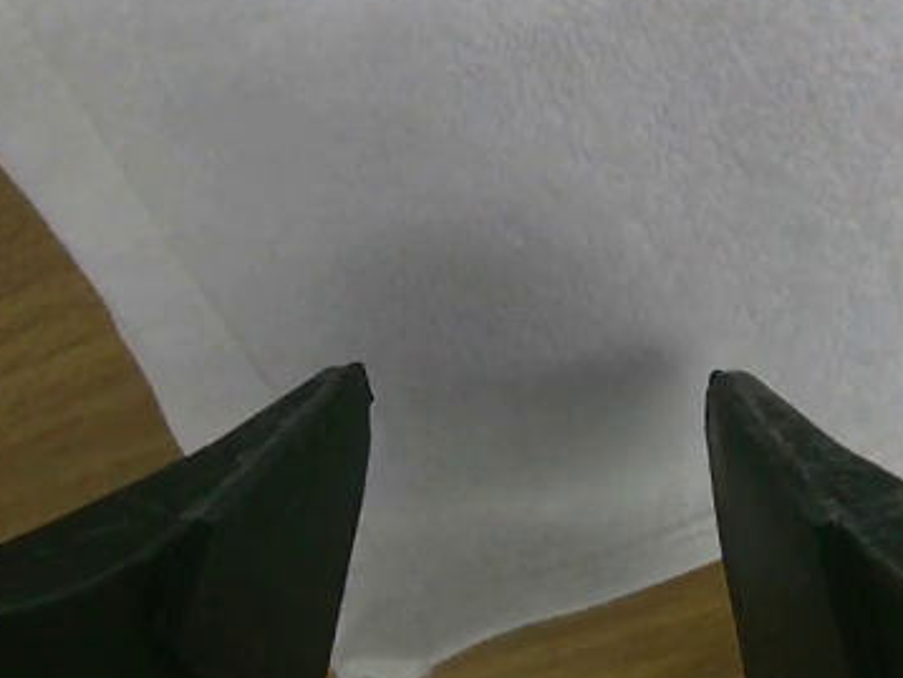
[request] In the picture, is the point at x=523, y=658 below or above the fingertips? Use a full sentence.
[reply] In the picture, the point at x=523, y=658 is below the fingertips.
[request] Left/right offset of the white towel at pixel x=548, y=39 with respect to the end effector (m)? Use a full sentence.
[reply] The left/right gap between the gripper fingers and the white towel measures 0.002 m right.
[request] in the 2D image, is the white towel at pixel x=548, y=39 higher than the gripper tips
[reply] Yes.
